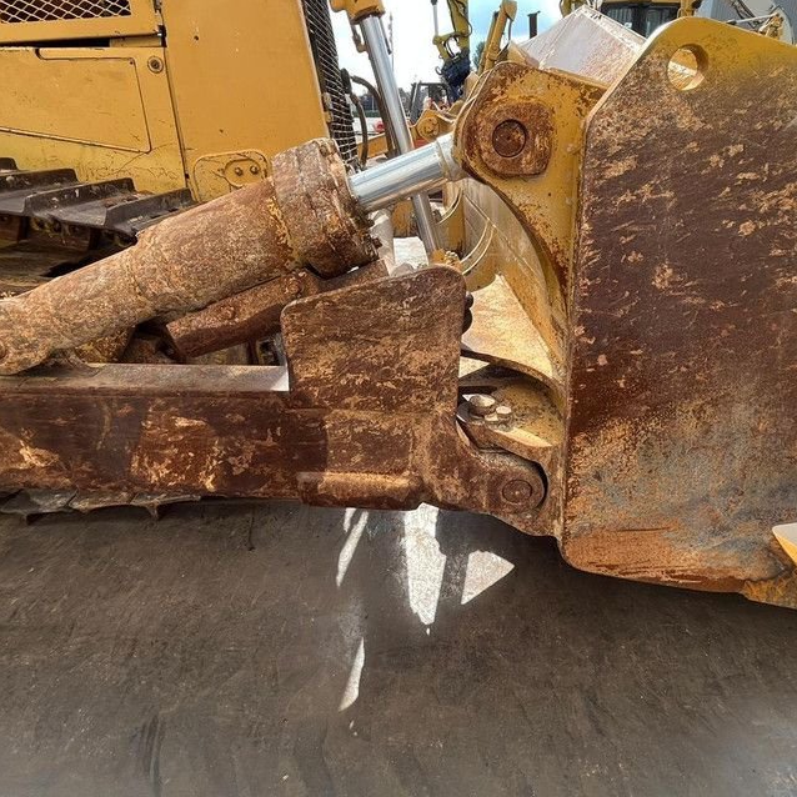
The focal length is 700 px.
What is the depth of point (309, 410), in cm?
153.9
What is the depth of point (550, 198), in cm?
148.3
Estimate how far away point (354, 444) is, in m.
1.547
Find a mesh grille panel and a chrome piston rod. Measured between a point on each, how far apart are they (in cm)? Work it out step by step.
Mesh grille panel: pixel (319, 21), depth ≈ 257.2 cm
Chrome piston rod: pixel (395, 119), depth ≈ 255.1 cm
Offset across the image ≈ 46.1 cm
Depth offset = 257.2 − 255.1 = 2.1 cm
Total distance = √(offset across the image² + depth offset²) = √(46.1² + 2.1²) = 46.1 cm
